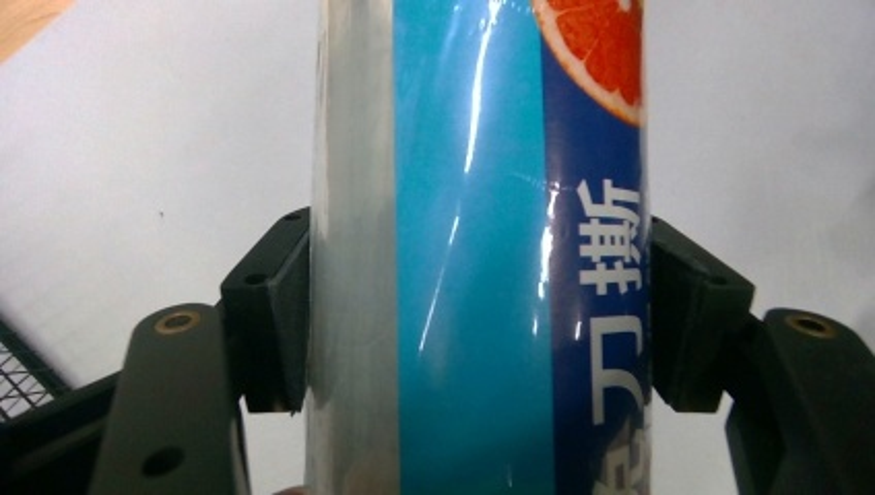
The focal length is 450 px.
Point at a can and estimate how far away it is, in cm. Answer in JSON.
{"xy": [481, 353], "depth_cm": 6.5}
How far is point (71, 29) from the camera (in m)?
0.252
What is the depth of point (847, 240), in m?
0.230
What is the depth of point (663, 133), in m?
0.240
